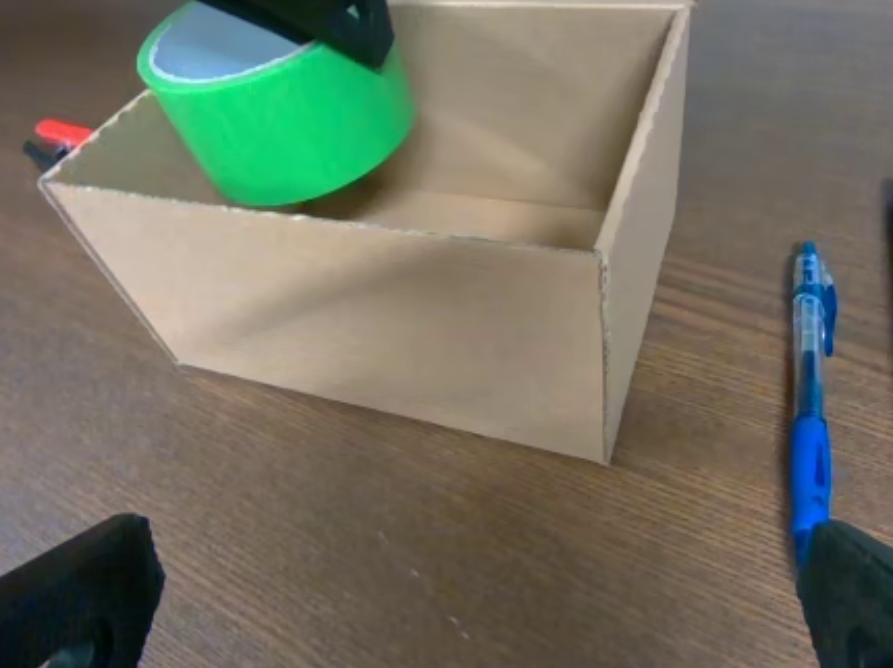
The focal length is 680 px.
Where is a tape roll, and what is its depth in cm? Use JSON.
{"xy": [291, 119], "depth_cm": 22.7}
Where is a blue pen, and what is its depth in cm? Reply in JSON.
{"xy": [813, 283], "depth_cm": 26.4}
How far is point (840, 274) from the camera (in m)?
0.276
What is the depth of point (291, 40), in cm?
21.9
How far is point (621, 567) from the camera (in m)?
0.213
